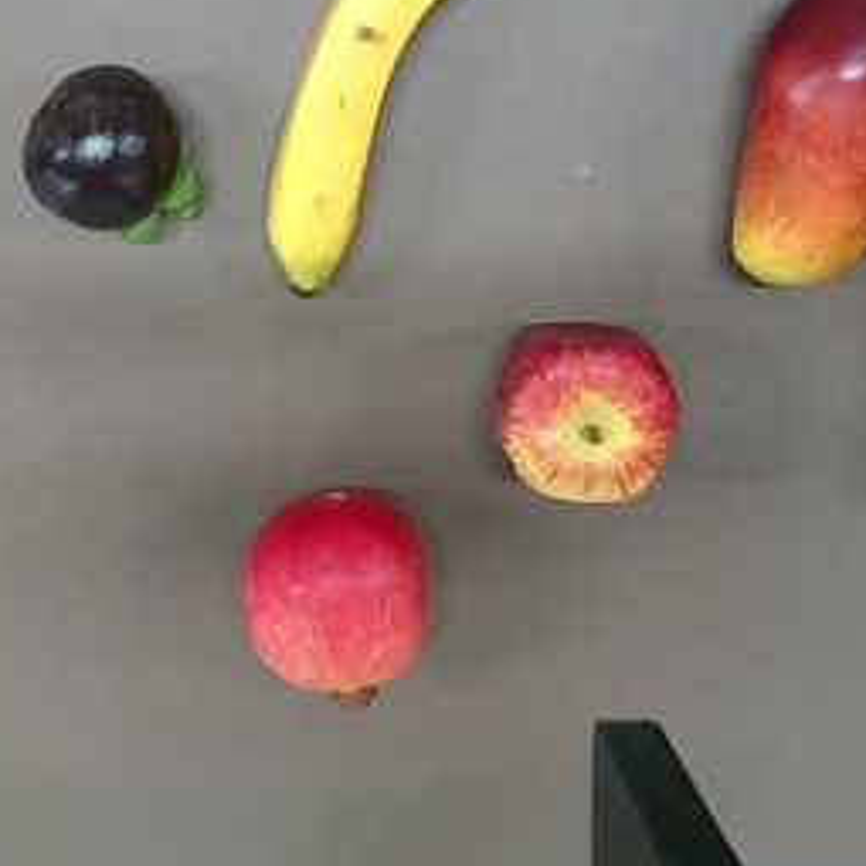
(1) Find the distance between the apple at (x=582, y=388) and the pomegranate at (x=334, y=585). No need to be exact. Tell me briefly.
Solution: Best guess: 12 centimetres.
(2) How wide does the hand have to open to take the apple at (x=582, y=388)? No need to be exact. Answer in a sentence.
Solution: It measures about 6 centimetres.
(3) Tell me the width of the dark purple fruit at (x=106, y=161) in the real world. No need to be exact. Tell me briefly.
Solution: About 6 centimetres across.
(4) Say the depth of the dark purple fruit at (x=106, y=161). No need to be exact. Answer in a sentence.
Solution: The depth is 48 centimetres.
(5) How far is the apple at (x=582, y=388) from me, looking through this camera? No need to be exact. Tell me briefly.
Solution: Estimated at 47 centimetres.
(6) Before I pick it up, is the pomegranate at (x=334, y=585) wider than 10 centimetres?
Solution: no
